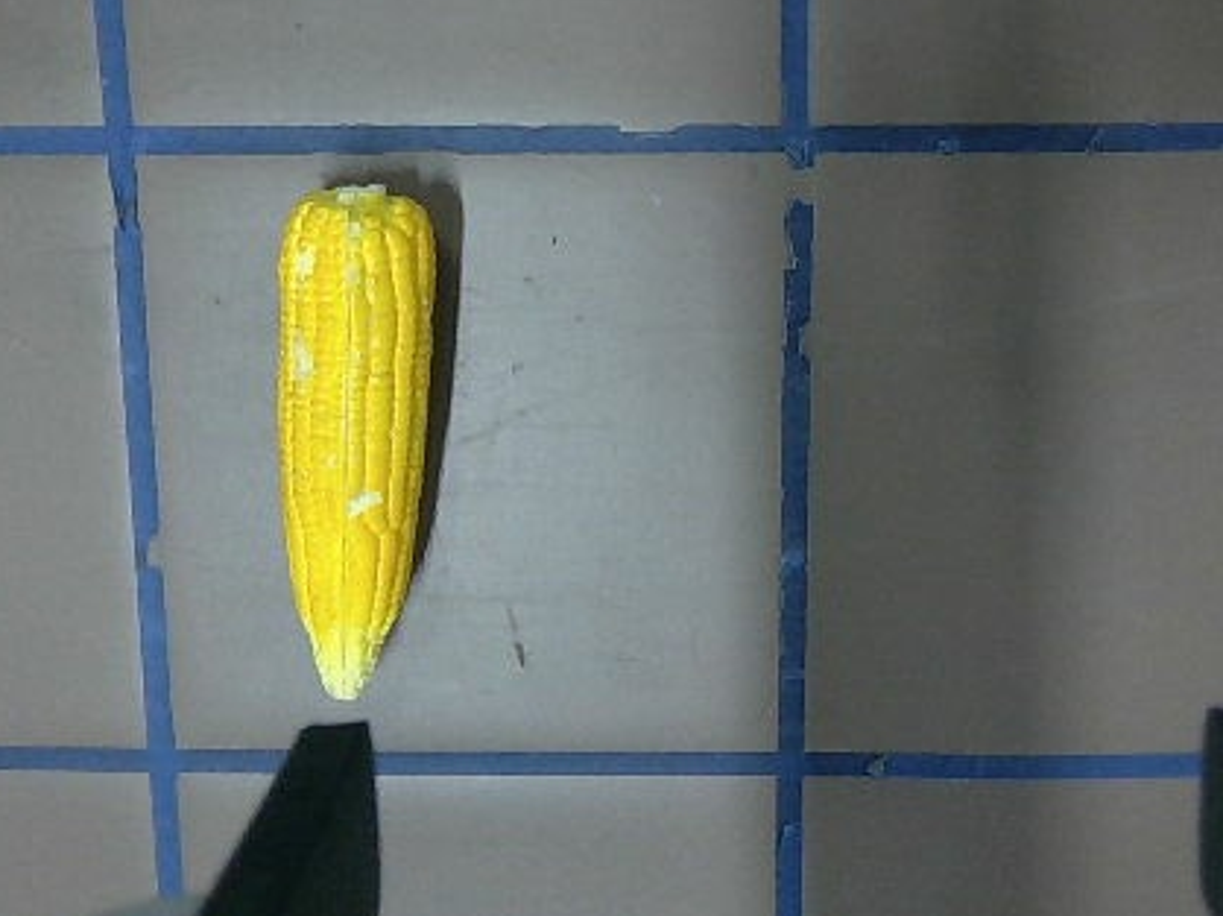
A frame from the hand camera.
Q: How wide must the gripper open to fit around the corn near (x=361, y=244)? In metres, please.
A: 0.047 m.
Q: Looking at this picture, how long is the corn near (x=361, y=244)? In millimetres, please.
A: 181 mm.
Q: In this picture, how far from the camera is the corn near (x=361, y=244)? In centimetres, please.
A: 43.7 cm.
